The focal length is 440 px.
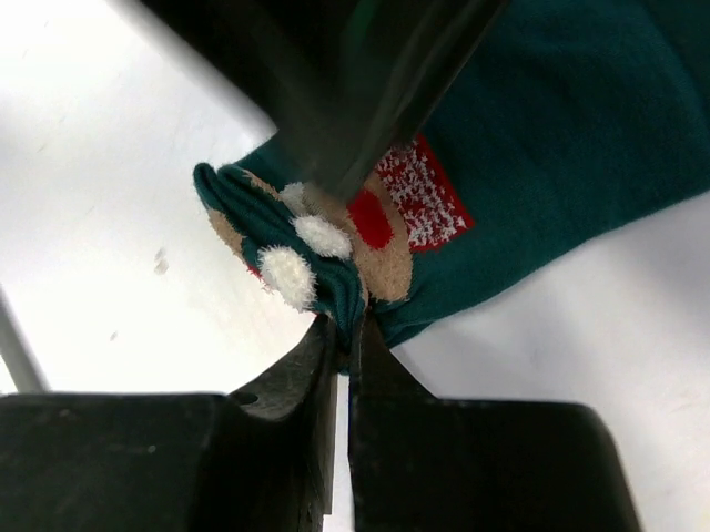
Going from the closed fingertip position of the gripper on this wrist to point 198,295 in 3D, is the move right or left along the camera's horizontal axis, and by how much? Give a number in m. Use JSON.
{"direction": "left", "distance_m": 0.060}

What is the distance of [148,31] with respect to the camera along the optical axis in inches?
6.88

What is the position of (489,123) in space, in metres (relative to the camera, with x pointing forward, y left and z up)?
(0.142, -0.041, 0.046)

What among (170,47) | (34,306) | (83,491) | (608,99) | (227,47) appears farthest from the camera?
(34,306)

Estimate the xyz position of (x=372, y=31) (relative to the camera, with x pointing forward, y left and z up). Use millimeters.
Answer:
(64, -1, 34)

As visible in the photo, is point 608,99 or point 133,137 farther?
point 133,137

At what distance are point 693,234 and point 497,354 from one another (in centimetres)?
6.8

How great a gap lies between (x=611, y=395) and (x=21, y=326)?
242 millimetres

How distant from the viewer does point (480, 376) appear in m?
0.145

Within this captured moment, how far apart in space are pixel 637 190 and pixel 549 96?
3.9 cm

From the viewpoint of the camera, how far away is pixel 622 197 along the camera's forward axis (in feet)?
0.430

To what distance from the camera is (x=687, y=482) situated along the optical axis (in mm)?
131

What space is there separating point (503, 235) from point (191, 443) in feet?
0.405

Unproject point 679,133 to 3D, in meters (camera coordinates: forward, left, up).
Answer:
(0.125, -0.092, 0.038)

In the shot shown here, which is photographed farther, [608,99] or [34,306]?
[34,306]

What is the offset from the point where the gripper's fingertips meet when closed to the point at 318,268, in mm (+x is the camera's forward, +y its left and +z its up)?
(-15, 9, 17)

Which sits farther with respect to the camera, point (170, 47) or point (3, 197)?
point (3, 197)

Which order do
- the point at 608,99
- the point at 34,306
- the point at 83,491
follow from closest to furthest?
the point at 83,491, the point at 608,99, the point at 34,306

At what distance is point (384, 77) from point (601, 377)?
0.118 m

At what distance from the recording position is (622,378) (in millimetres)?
134

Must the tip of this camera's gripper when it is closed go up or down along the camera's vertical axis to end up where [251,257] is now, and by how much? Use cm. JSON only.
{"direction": "up", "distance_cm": 2.0}

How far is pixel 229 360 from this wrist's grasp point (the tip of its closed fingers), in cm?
5.5

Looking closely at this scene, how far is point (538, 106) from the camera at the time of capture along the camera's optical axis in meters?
0.138

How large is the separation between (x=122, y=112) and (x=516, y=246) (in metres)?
0.164

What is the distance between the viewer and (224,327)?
170 millimetres

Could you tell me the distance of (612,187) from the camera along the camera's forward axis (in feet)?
0.431

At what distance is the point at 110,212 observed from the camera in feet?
0.597
